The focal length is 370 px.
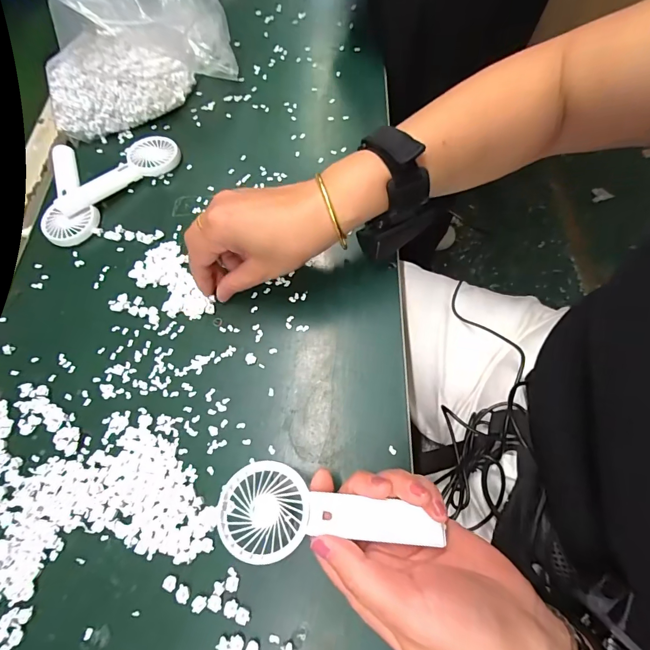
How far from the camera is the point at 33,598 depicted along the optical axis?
26.7 cm

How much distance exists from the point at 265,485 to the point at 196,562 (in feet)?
0.272

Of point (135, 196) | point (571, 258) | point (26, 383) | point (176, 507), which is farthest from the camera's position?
point (571, 258)

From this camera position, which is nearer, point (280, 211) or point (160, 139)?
point (280, 211)

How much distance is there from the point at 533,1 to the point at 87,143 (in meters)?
0.564

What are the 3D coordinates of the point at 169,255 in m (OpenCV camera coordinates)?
(-0.158, -0.070, 0.374)

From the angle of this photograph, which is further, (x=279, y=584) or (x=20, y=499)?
(x=20, y=499)

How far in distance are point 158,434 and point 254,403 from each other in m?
0.083

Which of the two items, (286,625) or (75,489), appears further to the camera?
(75,489)

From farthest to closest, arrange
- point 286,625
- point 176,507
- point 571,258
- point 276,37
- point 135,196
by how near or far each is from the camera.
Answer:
point 571,258, point 276,37, point 135,196, point 176,507, point 286,625

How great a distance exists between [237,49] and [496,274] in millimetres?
969

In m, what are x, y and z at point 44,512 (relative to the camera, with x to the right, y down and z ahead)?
(-0.218, 0.146, 0.286)

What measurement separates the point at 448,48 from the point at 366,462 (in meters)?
0.544

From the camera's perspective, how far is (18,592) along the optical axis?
0.267 metres

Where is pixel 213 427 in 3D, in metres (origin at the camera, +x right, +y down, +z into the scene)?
(-0.093, 0.085, 0.306)

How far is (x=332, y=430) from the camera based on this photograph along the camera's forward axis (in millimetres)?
299

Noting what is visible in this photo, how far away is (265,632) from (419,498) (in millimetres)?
145

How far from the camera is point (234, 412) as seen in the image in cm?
31.0

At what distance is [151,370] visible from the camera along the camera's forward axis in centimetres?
33.1

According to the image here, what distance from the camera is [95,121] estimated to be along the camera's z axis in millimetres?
437

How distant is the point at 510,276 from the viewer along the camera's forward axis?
117.2 cm

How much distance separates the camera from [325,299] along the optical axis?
1.143 feet

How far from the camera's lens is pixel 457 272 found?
1.186 metres
